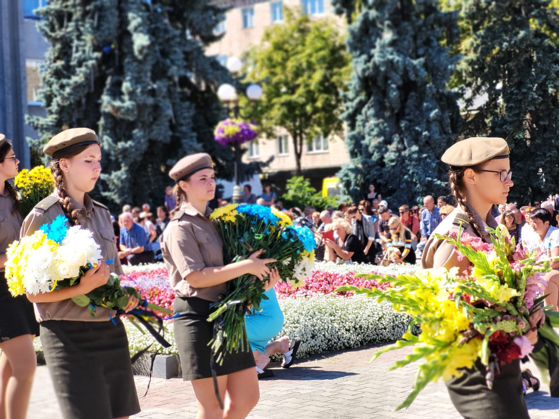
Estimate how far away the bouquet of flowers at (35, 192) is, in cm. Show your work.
Endpoints: (24, 168), (25, 217)
Physical span ≈ 35.1 cm
Apparent span = √((25 - 24)² + (217 - 168)²) = 49 px
Focal length ≈ 690 px
Depth = focal length × physical span / apparent span = 690 × 35.1 / 49 = 494.3 cm
